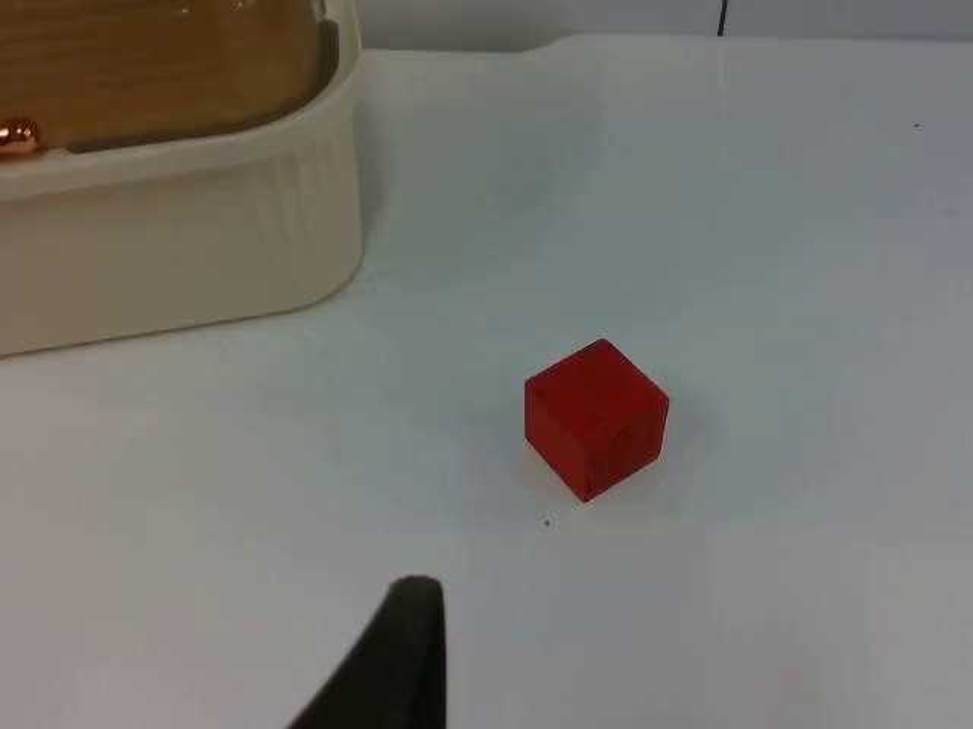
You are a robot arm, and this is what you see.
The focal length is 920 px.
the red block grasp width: 0.069 meters.
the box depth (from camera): 0.476 meters.
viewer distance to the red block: 0.427 meters.
